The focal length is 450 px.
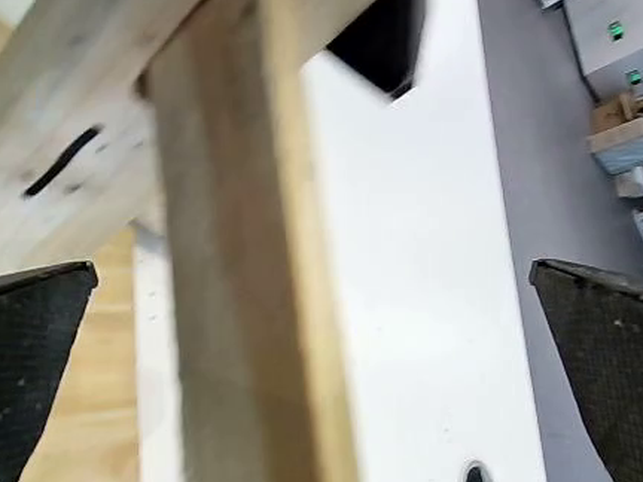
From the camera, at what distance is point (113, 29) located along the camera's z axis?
0.231 feet

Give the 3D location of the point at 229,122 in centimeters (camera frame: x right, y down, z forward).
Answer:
(-1.3, -1.7, 6.6)

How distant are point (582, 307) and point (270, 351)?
2.27 inches

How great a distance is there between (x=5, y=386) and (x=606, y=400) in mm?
95

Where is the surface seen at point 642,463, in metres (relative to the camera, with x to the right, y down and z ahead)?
(0.047, 0.032, 0.067)

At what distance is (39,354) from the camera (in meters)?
0.076

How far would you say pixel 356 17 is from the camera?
0.257 feet

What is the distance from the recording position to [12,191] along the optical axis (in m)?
0.101

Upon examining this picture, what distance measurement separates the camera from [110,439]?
155 mm

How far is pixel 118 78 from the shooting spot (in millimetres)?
78

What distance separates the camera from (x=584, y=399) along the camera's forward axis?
0.266 ft

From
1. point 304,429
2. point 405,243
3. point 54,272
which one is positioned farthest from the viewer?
point 405,243

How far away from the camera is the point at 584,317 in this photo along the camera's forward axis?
8.2 cm

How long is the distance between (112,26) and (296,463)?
2.75 inches

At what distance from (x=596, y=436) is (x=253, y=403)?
59mm

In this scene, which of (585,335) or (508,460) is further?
(508,460)

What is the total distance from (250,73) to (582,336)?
72mm

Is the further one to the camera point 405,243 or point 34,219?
point 405,243

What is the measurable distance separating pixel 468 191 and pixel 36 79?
476 mm

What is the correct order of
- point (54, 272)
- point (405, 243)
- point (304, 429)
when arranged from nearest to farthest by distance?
point (304, 429)
point (54, 272)
point (405, 243)

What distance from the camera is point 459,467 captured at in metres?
0.330

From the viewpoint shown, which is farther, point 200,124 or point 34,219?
point 34,219

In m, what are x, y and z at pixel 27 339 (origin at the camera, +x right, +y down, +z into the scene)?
(-0.049, 0.016, 0.073)
